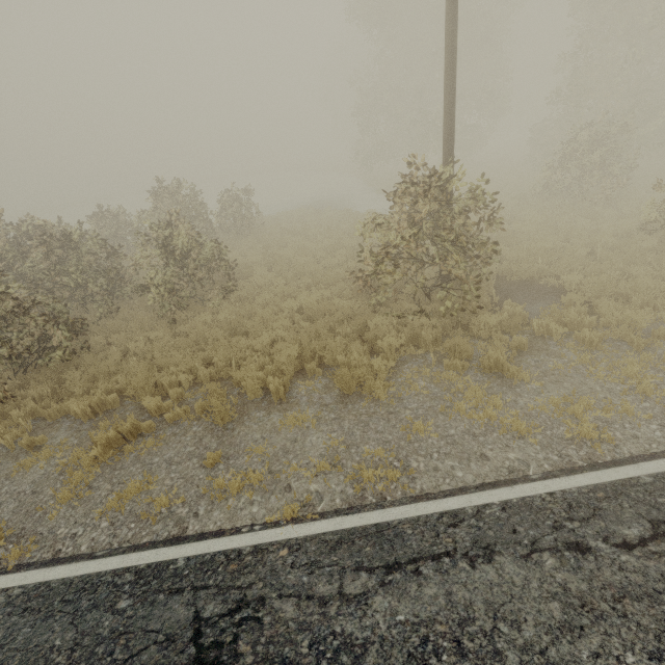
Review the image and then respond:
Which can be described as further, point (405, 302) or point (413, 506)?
point (405, 302)

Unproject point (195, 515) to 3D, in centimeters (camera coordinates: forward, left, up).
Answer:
(470, 193, -259)

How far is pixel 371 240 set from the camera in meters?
14.4

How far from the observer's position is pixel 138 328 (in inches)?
386

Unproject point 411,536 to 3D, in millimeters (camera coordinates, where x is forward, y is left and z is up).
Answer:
(3912, -935, -2402)

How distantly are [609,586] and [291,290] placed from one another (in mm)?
9211

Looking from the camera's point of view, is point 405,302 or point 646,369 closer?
point 646,369

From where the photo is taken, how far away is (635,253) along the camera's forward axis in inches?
368

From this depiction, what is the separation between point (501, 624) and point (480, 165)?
3338cm

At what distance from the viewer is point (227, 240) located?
18859 mm

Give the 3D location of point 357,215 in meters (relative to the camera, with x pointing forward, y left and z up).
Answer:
(18.52, -1.42, 6.51)

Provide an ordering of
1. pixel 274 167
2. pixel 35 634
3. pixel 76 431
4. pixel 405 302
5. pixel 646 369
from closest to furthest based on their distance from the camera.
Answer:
pixel 35 634, pixel 646 369, pixel 76 431, pixel 405 302, pixel 274 167

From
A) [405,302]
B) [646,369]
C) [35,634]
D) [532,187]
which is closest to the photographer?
[35,634]

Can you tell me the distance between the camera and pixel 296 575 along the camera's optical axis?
3725 mm

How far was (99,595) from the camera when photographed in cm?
384

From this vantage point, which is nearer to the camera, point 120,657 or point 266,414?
point 120,657

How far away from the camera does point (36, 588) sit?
4016 mm

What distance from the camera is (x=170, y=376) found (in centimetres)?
750

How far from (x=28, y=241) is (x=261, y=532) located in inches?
439

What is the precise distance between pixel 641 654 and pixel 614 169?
16878mm

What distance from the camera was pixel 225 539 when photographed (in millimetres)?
4215

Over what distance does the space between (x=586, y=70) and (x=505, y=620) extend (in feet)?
81.8
